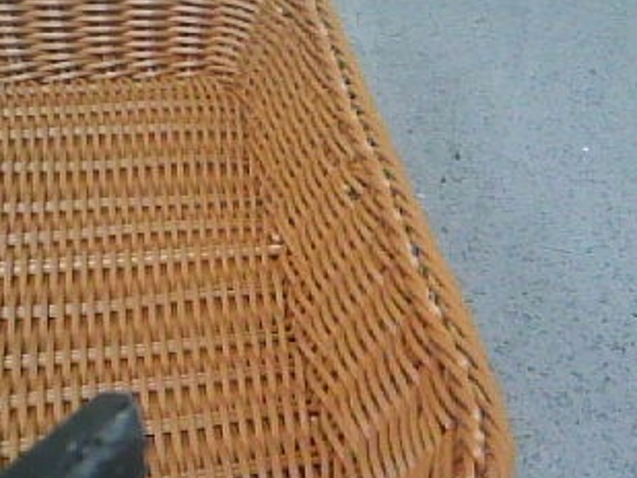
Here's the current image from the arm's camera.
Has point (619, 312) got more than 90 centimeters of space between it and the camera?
no
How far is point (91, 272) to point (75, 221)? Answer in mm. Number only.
30
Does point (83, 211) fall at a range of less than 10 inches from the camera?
no
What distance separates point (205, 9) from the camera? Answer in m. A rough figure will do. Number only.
0.48
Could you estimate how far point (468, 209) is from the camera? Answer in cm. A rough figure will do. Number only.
45
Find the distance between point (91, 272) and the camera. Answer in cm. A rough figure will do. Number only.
38
